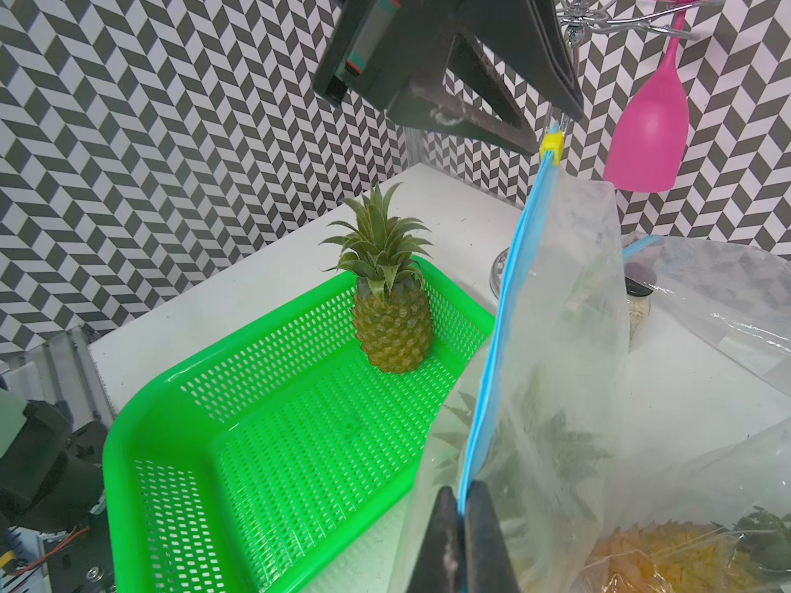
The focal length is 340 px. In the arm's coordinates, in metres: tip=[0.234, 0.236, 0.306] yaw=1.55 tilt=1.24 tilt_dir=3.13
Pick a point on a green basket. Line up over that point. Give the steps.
Green basket: at (271, 466)
Going straight down, the gripper lands at: (451, 504)
Error right in the picture ≈ -0.197 m
Error up in the picture ≈ 0.122 m
Picture right, in the arm's axes = (cos(yaw), sin(yaw)) = (cos(1.55), sin(1.55)) = (0.021, 1.000)
Picture up, in the arm's axes = (-sin(yaw), cos(yaw)) = (-1.000, 0.021)
Move = error right × picture right + error up × picture up = -0.197 × (0.021, 1.000) + 0.122 × (-1.000, 0.021) = (-0.126, -0.194) m
Goal = tip + move = (0.234, 0.236) + (-0.126, -0.194) = (0.108, 0.042) m
Length of the move = √((-0.126)² + (-0.194)²) = 0.231 m
Lined up before the move (within 0.02 m)? 0.231 ≥ 0.02, so no
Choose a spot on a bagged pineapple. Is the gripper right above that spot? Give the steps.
Bagged pineapple: at (669, 564)
Going straight down, the gripper lands at: (451, 504)
Error right in the picture ≈ 0.154 m
Error up in the picture ≈ 0.019 m (measured parallel to the ground, though from here the point appears below the landing spot)
Picture right, in the arm's axes = (cos(yaw), sin(yaw)) = (cos(1.55), sin(1.55)) = (0.021, 1.000)
Picture up, in the arm's axes = (-sin(yaw), cos(yaw)) = (-1.000, 0.021)
Move = error right × picture right + error up × picture up = 0.154 × (0.021, 1.000) + 0.019 × (-1.000, 0.021) = (-0.016, 0.154) m
Goal = tip + move = (0.234, 0.236) + (-0.016, 0.154) = (0.218, 0.390) m
Length of the move = √((-0.016)² + 0.154²) = 0.155 m
Lined up (within 0.02 m)? 0.155 ≥ 0.02, so no
